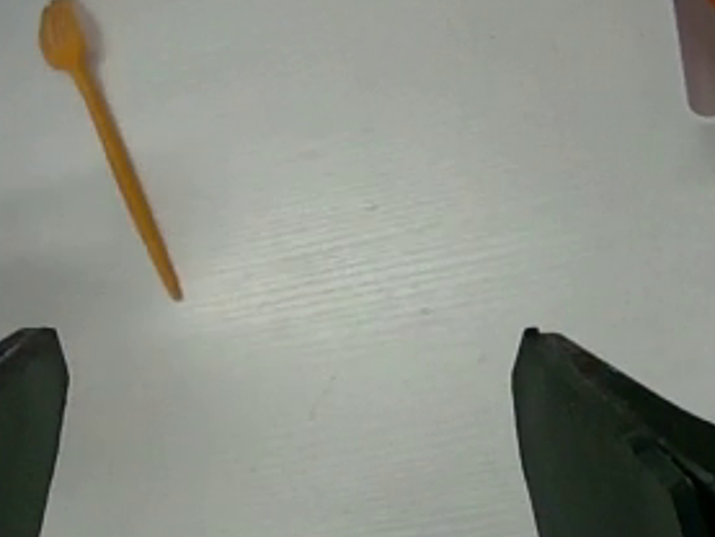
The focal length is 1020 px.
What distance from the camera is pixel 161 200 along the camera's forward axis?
18.33 inches

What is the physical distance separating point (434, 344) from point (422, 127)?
0.090 m

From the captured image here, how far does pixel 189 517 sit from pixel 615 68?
25.4 centimetres

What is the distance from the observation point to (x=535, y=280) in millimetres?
397

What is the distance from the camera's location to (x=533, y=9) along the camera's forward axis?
16.24 inches

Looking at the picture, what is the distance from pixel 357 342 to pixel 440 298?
0.039 m

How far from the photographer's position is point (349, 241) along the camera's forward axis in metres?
0.428

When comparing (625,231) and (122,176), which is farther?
(122,176)

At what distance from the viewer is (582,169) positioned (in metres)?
0.396

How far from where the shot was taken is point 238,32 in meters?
0.462

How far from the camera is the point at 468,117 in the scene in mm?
416

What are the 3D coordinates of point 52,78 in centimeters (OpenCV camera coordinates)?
(-15.4, -9.6, 50.0)

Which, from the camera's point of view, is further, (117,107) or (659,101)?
(117,107)

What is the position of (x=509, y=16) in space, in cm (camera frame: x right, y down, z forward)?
(6.2, -10.3, 41.5)

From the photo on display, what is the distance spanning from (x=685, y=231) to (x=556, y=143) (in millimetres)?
59

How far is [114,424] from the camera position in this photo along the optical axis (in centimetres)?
45.7

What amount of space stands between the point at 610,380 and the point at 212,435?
337 millimetres

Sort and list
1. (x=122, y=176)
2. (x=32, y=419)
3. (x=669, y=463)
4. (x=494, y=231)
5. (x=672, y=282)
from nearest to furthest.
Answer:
(x=669, y=463) < (x=32, y=419) < (x=672, y=282) < (x=494, y=231) < (x=122, y=176)

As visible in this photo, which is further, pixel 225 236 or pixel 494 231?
pixel 225 236

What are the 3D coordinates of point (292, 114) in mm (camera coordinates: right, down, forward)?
(-29, -68, 446)

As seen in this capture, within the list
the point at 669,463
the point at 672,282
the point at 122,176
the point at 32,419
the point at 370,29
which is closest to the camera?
the point at 669,463

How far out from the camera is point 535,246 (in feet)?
1.309

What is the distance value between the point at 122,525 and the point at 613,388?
0.371 m
